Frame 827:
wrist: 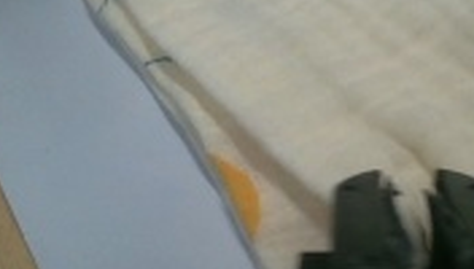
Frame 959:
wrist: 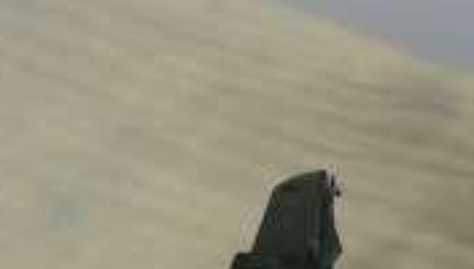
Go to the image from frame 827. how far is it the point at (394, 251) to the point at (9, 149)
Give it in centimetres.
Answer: 11.2
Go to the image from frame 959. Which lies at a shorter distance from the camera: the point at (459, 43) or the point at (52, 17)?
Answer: point at (459, 43)
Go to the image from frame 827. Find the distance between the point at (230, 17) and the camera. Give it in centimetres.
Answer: 16.0
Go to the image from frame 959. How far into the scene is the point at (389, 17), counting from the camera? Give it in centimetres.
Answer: 19.0
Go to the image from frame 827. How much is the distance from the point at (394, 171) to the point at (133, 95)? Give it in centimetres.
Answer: 7.0
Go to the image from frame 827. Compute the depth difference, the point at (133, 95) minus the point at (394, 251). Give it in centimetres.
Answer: 7.5
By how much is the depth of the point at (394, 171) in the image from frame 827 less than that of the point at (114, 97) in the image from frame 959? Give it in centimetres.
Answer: 8.1
